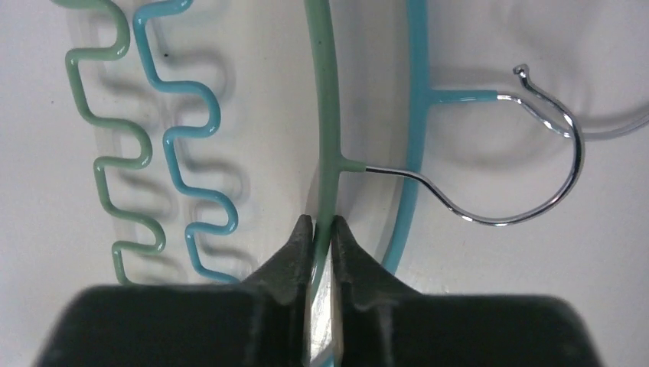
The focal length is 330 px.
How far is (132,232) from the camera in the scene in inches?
7.21

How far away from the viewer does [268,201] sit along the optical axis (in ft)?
0.508

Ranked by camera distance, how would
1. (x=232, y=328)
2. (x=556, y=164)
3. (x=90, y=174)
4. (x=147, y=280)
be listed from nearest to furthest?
(x=232, y=328) < (x=556, y=164) < (x=90, y=174) < (x=147, y=280)

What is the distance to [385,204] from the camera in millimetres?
142

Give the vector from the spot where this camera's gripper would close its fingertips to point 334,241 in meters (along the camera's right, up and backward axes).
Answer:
(0.004, -0.002, 0.041)

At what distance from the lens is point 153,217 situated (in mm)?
175

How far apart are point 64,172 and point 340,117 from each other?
157mm

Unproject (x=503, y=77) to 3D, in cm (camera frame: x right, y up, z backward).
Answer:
(6.1, 3.7, -11.4)

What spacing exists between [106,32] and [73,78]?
3.2cm

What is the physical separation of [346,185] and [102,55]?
0.122 metres

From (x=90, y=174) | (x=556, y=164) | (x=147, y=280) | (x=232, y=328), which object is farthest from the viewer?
(x=147, y=280)

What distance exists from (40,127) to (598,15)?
0.243 metres

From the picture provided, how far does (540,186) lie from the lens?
0.125 metres

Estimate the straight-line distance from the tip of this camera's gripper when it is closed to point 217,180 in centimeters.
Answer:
5.4

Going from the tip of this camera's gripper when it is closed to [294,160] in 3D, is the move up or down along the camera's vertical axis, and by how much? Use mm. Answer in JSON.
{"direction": "up", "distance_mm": 27}

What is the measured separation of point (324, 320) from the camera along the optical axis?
0.098m

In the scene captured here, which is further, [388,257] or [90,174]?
[90,174]

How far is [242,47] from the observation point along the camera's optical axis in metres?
0.129

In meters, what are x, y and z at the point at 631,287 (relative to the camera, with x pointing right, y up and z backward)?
(0.123, -0.042, -0.132)

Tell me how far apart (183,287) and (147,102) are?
0.140m

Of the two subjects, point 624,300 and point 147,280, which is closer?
point 624,300

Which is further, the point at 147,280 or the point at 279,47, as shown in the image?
the point at 147,280

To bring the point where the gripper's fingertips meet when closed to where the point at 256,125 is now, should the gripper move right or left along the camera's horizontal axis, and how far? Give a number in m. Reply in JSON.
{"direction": "left", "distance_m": 0.029}

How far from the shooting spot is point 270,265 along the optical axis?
8.9 cm

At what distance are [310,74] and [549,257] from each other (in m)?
0.122

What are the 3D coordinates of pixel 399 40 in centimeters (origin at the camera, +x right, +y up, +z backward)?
(2.5, 5.1, -11.6)

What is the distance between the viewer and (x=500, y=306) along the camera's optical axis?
3.3 centimetres
